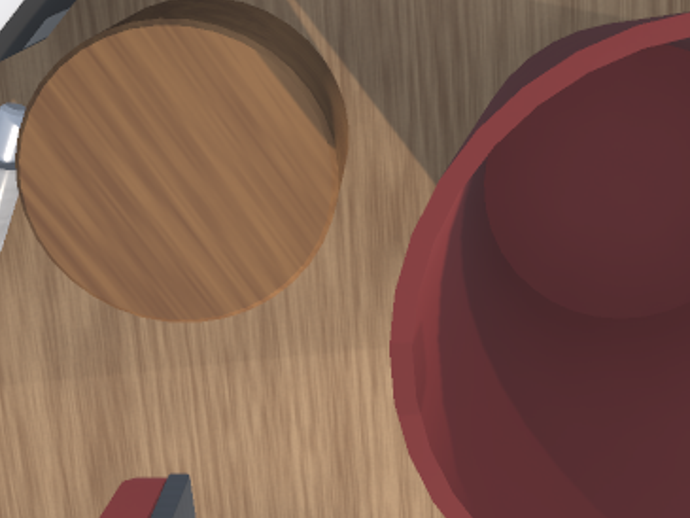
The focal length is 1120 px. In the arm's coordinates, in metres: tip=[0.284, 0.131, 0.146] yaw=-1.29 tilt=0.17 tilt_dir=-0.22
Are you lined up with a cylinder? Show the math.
Cylinder: at (184, 159)
Spot straight below the gripper: (523, 215)
Error right in the picture ≈ -0.060 m
Error up in the picture ≈ 0.020 m
Picture right, in the arm's axes = (cos(yaw), sin(yaw)) = (cos(-1.29), sin(-1.29)) = (0.277, -0.961)
Picture up, in the arm's axes = (-sin(yaw), cos(yaw)) = (0.961, 0.277)
Move = error right × picture right + error up × picture up = -0.060 × (0.277, -0.961) + 0.020 × (0.961, 0.277) = (0.003, 0.063) m
New position = tip + move = (0.284, 0.131) + (0.003, 0.063) = (0.287, 0.194) m
Length of the move = √(0.003² + 0.063²) = 0.063 m
Lined up (within 0.02 m)? 0.063 ≥ 0.02, so no
